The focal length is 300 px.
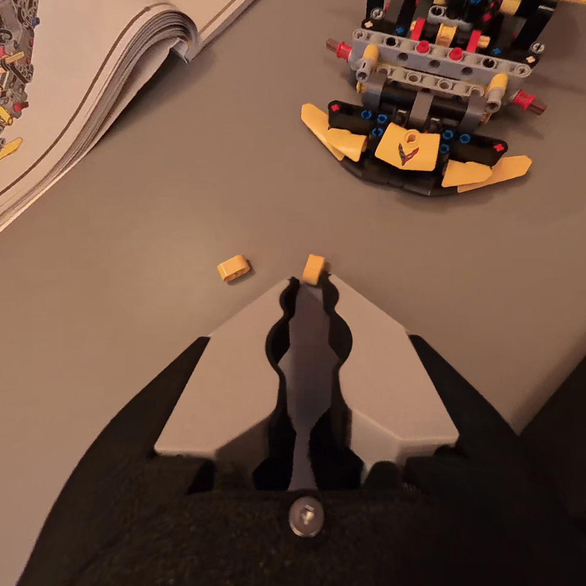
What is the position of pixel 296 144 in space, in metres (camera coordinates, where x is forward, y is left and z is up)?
(0.177, -0.003, 0.084)

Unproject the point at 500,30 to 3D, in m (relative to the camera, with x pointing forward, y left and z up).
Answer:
(0.169, -0.118, 0.147)

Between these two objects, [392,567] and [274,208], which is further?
[274,208]

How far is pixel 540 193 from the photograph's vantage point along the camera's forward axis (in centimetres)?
15.2

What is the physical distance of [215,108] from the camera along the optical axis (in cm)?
19.0

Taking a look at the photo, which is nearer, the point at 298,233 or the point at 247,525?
the point at 247,525

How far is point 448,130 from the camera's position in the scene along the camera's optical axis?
0.141 meters

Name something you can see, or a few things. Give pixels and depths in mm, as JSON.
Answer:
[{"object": "grey table", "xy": [149, 200], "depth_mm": 180}, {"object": "small yellow brick", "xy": [313, 267], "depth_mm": 152}, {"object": "half-built car", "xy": [436, 76], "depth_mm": 154}, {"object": "open booklet", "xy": [71, 64], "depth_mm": 187}]

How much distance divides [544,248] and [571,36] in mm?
133

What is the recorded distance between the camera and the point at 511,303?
0.463 ft

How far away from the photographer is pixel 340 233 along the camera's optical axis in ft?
0.530

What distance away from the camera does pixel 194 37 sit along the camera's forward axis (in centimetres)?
19.3

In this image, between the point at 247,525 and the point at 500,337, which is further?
the point at 500,337

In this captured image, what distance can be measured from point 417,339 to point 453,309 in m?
0.068

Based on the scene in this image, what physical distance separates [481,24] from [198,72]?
15.8 centimetres

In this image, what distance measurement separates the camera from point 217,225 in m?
0.172

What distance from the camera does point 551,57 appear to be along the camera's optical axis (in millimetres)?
169

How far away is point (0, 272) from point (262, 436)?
0.648 feet
